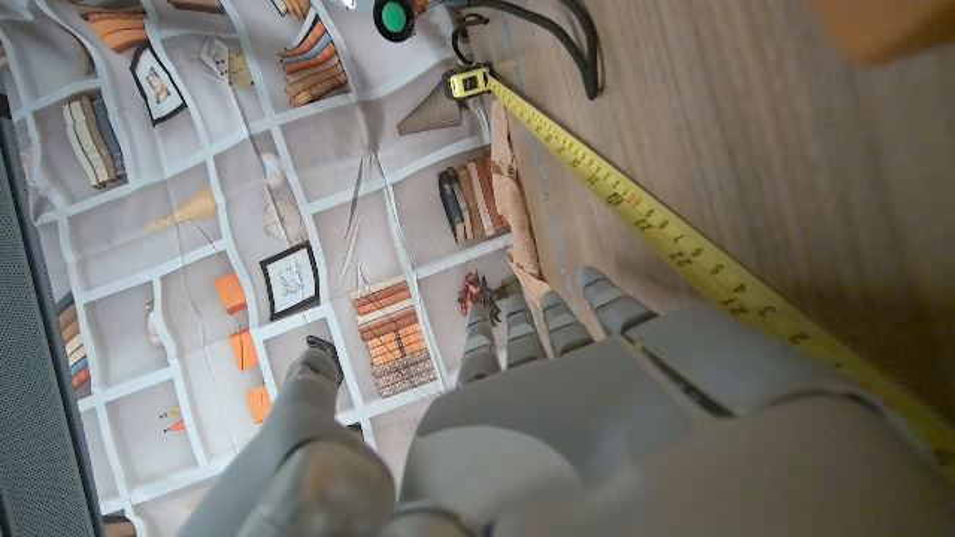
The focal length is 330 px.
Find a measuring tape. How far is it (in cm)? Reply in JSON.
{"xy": [655, 224], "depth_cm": 14.3}
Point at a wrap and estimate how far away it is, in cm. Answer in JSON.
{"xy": [520, 237], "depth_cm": 43.0}
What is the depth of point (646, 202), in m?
0.151
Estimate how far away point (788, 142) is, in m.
0.085
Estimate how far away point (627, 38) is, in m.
0.143
